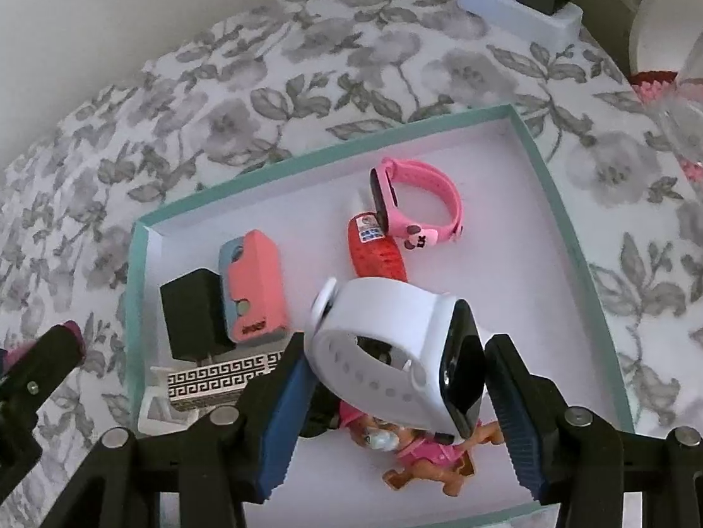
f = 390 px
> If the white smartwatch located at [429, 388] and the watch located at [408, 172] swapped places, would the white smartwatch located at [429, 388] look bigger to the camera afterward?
No.
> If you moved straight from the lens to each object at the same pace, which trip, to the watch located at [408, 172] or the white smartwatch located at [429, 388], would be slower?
The watch.
